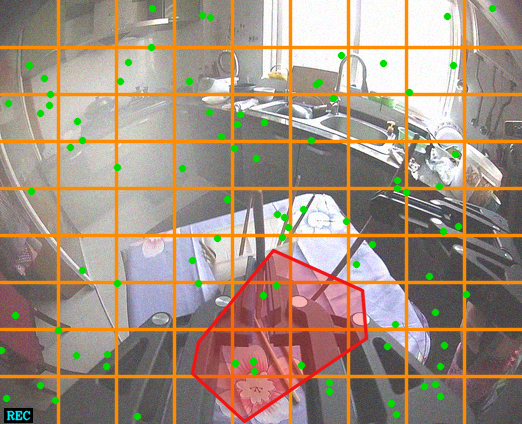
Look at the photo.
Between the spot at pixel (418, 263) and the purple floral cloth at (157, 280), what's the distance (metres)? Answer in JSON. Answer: {"result_m": 1.119}
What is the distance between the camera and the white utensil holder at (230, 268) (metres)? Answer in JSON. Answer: {"result_m": 0.293}
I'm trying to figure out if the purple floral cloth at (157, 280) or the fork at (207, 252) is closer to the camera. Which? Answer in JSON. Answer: {"result": "fork"}
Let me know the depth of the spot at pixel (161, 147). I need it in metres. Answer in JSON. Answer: {"result_m": 1.625}
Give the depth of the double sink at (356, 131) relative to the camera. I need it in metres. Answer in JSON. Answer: {"result_m": 1.045}
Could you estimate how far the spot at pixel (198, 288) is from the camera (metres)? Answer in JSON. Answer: {"result_m": 0.400}
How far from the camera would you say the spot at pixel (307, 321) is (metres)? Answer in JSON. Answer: {"result_m": 0.066}
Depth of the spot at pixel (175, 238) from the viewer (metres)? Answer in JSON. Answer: {"result_m": 0.496}
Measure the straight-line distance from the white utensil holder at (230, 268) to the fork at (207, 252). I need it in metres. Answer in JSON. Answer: {"result_m": 0.044}
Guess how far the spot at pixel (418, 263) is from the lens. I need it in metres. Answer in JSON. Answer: {"result_m": 0.766}
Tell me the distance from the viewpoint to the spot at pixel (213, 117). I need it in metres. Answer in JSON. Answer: {"result_m": 1.220}
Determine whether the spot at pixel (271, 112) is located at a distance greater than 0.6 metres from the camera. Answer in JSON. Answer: {"result": true}
